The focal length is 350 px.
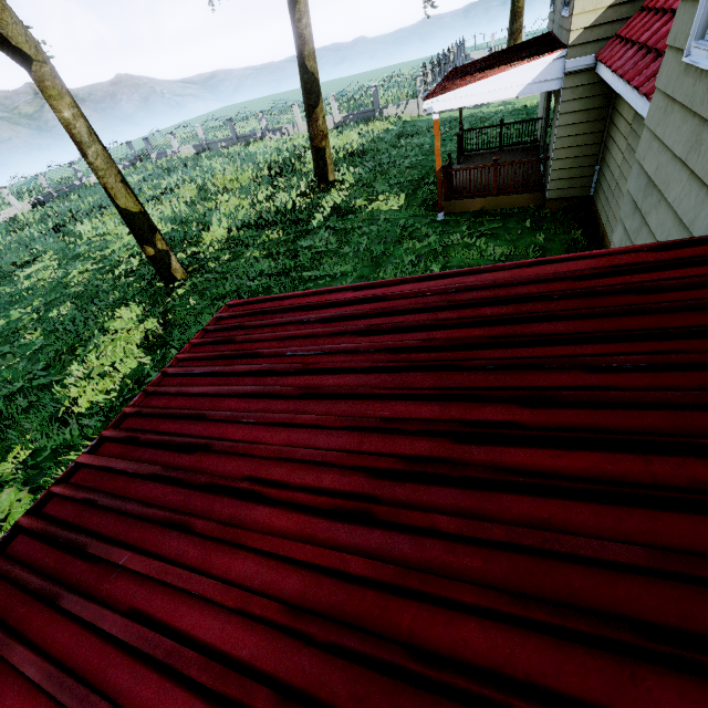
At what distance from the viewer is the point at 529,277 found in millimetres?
1885

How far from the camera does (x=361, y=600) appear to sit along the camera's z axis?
102cm

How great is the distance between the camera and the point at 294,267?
35.3 feet

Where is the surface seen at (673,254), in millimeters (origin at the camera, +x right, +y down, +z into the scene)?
(1499, -465, 1663)

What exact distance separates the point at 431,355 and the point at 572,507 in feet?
2.78

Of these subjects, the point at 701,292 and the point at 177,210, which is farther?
the point at 177,210

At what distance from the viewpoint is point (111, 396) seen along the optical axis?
303 inches

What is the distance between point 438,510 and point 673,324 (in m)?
1.17

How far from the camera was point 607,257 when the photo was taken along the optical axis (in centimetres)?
181

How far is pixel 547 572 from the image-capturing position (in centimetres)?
92

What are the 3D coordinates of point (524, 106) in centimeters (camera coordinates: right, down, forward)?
(968, -1400, 2005)

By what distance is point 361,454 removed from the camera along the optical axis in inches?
55.3

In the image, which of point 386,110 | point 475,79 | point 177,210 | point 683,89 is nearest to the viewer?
point 683,89

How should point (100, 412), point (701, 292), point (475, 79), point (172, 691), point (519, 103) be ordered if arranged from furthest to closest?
point (519, 103) > point (475, 79) > point (100, 412) > point (701, 292) > point (172, 691)

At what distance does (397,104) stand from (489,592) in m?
30.6

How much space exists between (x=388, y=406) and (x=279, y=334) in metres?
1.06

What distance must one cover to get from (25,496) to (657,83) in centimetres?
984

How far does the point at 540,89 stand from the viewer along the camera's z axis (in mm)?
8328

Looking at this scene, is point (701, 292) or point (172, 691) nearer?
point (172, 691)

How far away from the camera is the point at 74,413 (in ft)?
25.0

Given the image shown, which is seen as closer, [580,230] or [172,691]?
[172,691]

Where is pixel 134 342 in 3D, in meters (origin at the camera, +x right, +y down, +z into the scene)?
(-5.67, -0.30, 9.13)

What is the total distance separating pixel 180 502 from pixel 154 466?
0.32 metres
